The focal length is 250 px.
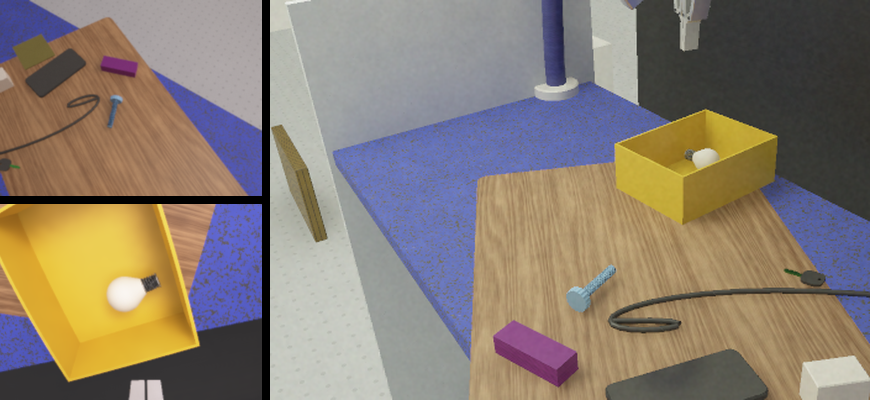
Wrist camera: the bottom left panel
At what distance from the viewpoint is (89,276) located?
0.924 feet

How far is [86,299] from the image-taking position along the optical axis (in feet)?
0.962

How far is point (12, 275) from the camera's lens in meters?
0.212

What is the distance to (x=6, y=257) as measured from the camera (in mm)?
210
